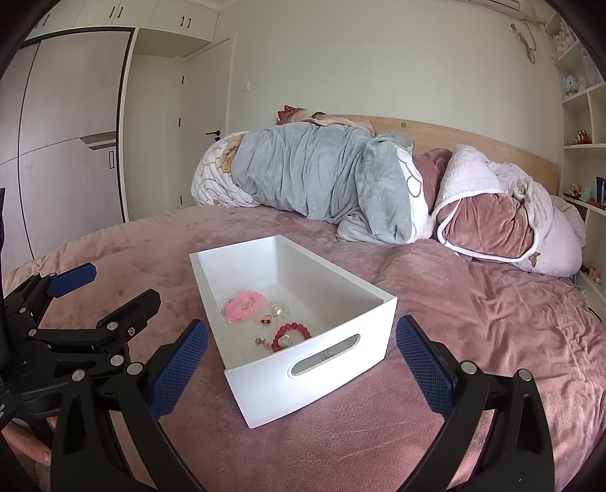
Work out whether the box @ (363, 322) or the bed @ (473, 322) is the more distant one. -> The bed
Is the spot at pixel (232, 101) nearer the camera than the spot at pixel (153, 235), or is it the reverse? -> The spot at pixel (153, 235)
What depth would a depth sensor at the camera report for the spot at pixel (245, 296)? -> 16.7 inches
Depth-wise, the spot at pixel (466, 182) or the spot at pixel (235, 361): which comes first? -> The spot at pixel (235, 361)
From the camera, how far is the spot at pixel (130, 184)? -> 74.4 inches
Tell me the distance between the camera and the spot at pixel (381, 134). -> 34.0 inches
Taking depth into account, what's the distance between the box @ (363, 322) and the bed @ (473, 322)? -> 12.5 inches
How far from the spot at pixel (153, 235) is the spot at pixel (130, 184)? -> 74.8 inches
